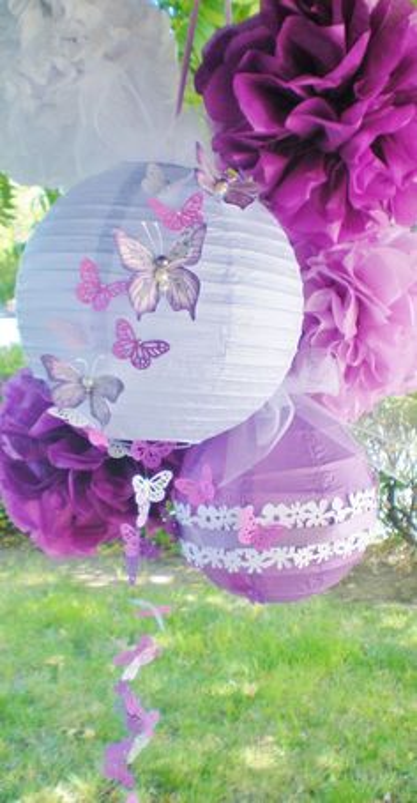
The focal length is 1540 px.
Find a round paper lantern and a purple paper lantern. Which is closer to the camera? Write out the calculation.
Round paper lantern: pixel (159, 305), depth: about 148.6 cm
Purple paper lantern: pixel (278, 510), depth: about 173.7 cm
Compare the depths: 148.6 < 173.7
Closer to the camera: round paper lantern
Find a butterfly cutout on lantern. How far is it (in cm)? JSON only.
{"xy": [163, 271], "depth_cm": 148.4}
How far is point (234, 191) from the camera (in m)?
1.518
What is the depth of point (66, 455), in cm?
174.6
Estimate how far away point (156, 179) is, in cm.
153.4
